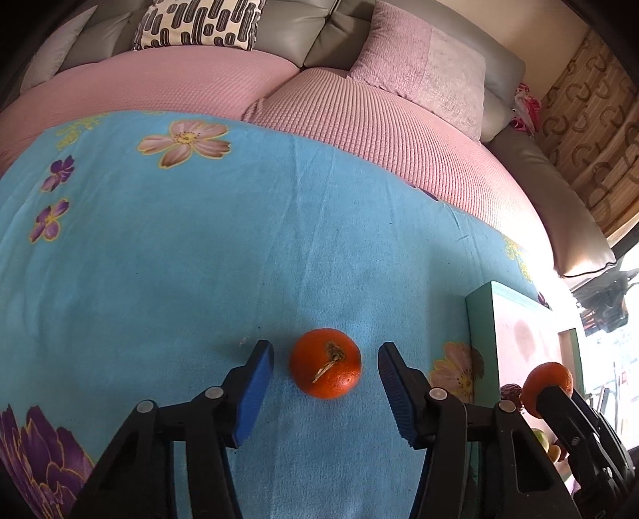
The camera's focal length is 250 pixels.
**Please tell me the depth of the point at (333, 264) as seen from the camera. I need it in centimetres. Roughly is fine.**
The camera is 16 cm from the point at (333, 264).

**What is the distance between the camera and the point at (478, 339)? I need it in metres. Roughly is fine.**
It's 0.16 m away.

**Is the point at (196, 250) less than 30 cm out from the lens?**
Yes.

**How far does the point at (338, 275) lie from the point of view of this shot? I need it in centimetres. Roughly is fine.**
I'd estimate 16 cm.

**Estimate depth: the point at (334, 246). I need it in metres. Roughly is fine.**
I'd estimate 0.17 m.

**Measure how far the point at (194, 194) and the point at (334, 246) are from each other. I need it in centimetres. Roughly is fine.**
Just about 11 cm.

